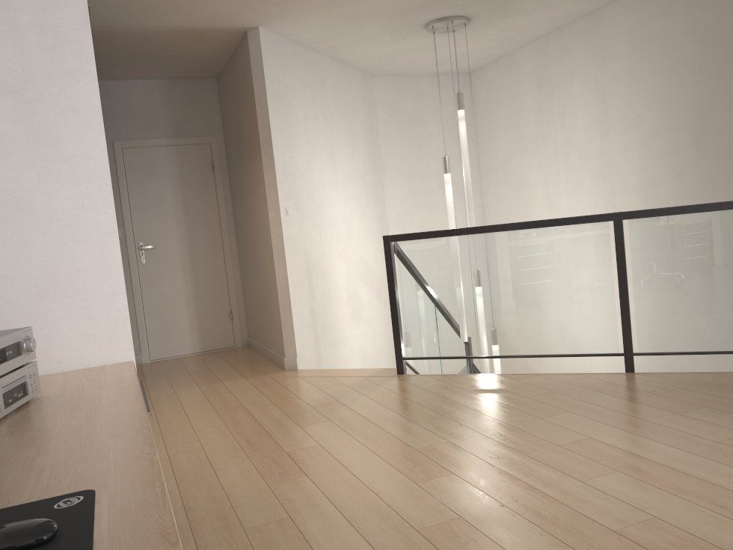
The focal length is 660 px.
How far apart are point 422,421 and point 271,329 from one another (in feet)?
7.98

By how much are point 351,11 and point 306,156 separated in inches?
49.4

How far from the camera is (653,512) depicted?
7.49 ft

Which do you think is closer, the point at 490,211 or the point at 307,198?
the point at 307,198

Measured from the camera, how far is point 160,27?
16.0ft

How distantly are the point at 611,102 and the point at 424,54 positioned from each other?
6.20ft

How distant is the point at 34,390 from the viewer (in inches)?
63.1

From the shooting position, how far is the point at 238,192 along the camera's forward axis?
6.30m

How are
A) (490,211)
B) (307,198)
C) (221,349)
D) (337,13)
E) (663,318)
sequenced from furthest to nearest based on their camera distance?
(490,211)
(221,349)
(307,198)
(337,13)
(663,318)

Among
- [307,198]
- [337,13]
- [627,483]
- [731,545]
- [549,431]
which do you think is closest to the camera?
[731,545]

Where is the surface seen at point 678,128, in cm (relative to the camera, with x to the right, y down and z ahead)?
(237, -111, 503)

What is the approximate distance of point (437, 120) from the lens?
24.6 feet

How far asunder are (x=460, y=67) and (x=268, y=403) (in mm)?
4610

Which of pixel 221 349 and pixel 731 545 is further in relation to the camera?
pixel 221 349

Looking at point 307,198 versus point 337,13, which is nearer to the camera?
point 337,13

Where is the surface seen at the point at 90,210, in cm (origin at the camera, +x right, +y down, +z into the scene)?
(-82, -19, 197)

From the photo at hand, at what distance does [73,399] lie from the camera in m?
1.56

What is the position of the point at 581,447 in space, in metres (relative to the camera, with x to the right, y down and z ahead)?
(0.96, 0.77, 2.97)

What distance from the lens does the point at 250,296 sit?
6403 millimetres

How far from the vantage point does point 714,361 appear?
500cm

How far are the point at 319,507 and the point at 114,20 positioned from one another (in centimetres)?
373

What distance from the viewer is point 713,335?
3.95 metres

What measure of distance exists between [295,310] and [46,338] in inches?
134
